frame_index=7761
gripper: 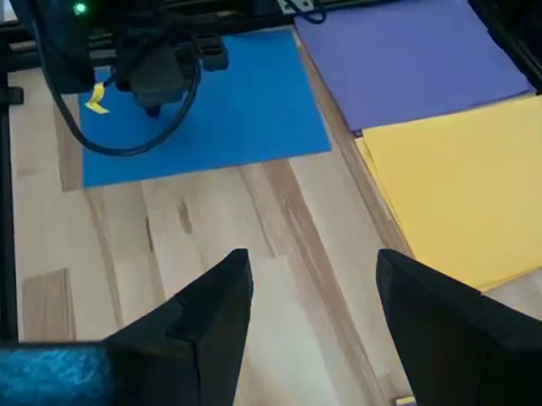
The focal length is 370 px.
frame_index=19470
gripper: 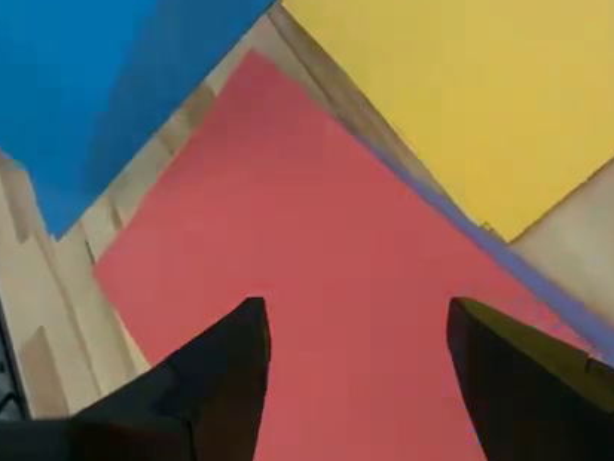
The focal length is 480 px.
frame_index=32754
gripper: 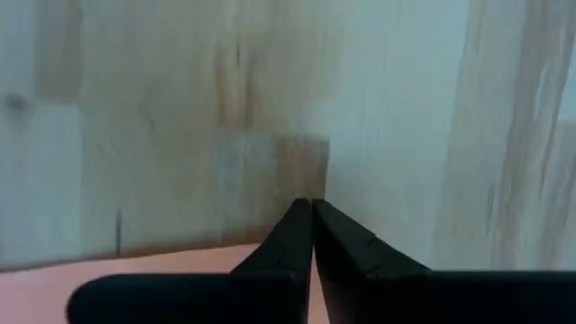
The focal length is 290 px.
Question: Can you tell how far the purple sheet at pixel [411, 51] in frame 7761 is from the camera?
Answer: approximately 56.6 cm

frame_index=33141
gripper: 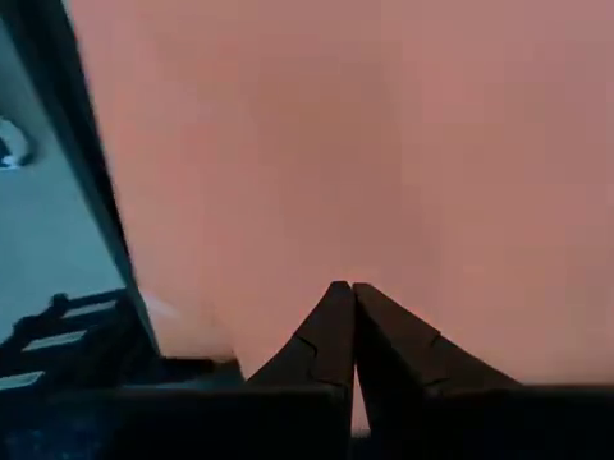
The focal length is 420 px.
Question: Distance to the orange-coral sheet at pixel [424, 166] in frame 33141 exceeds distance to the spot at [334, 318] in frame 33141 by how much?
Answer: approximately 4.1 cm

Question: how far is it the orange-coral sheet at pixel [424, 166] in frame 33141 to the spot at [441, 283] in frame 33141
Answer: approximately 4.0 cm

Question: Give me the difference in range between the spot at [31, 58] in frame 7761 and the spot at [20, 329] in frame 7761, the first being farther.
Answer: approximately 14.9 cm

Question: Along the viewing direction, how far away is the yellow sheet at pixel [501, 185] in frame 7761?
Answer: approximately 46.0 cm

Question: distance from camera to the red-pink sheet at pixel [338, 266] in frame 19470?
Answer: approximately 30.6 cm

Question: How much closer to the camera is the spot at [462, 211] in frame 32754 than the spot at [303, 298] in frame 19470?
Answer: 20.2 cm

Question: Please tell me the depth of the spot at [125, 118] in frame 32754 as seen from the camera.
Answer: approximately 9.8 cm

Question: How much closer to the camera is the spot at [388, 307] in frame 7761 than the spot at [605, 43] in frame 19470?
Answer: 15.0 cm

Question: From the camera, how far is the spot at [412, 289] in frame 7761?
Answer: approximately 8.1 cm

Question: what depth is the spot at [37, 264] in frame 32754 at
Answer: approximately 10.0 cm

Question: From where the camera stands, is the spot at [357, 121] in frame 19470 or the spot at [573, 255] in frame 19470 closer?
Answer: the spot at [573, 255] in frame 19470

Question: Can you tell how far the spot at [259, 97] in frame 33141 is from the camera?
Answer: approximately 12.1 cm

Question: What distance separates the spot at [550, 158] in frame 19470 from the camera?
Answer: approximately 25.0 cm

